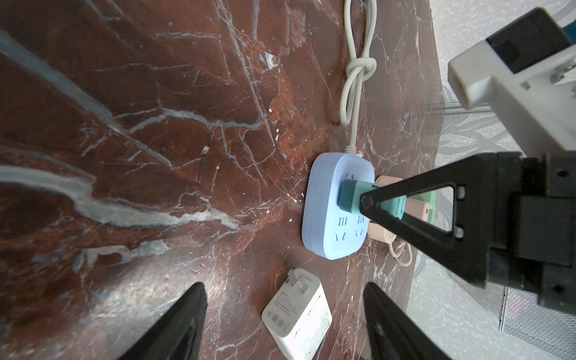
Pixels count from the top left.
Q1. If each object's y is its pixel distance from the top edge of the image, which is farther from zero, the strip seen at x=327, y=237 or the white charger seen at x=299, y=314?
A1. the white charger

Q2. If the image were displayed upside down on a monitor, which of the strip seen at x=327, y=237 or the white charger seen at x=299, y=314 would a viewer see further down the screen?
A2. the strip

